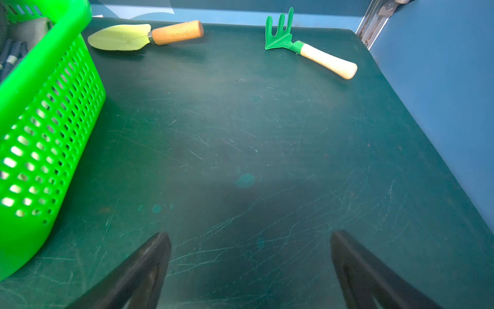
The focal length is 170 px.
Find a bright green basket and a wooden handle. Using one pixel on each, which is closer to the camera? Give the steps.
Bright green basket: at (52, 91), depth ≈ 13.9 cm
Wooden handle: at (189, 30), depth ≈ 27.8 cm
Depths: 13.9 < 27.8
Closer to the camera: bright green basket
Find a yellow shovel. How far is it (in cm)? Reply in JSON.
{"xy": [121, 36], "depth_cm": 30.3}
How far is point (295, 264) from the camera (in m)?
0.150
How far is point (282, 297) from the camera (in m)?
0.137
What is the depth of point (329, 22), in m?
0.388
